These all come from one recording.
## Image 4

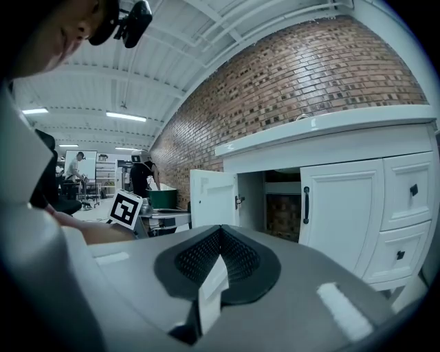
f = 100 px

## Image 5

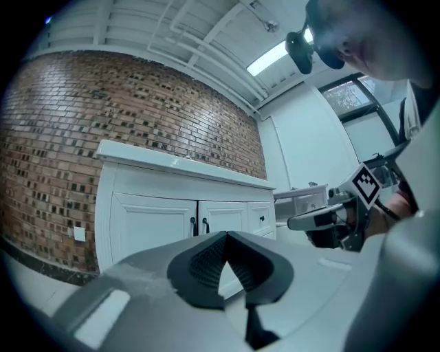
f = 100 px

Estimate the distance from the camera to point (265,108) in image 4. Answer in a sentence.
Looking through the camera, point (265,108) in image 4 is about 798 mm away.

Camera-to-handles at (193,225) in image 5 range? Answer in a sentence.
From the lens, the handles at (193,225) in image 5 is about 354 mm away.

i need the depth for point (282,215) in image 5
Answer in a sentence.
The camera is separated from point (282,215) in image 5 by 1376 mm.

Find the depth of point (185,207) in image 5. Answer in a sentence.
The range from the camera to point (185,207) in image 5 is 355 mm.

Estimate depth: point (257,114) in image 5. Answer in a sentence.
The estimated depth of point (257,114) in image 5 from the camera is 2009 mm.

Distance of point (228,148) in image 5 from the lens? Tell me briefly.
The camera depth at point (228,148) in image 5 is 1252 mm.

